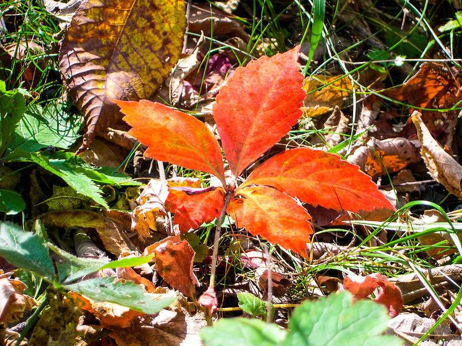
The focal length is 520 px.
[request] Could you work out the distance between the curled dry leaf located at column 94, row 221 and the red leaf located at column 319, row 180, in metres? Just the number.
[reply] 0.111
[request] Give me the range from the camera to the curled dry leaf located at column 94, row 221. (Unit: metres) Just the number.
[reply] 0.253
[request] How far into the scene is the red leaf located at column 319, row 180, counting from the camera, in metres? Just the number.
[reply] 0.217
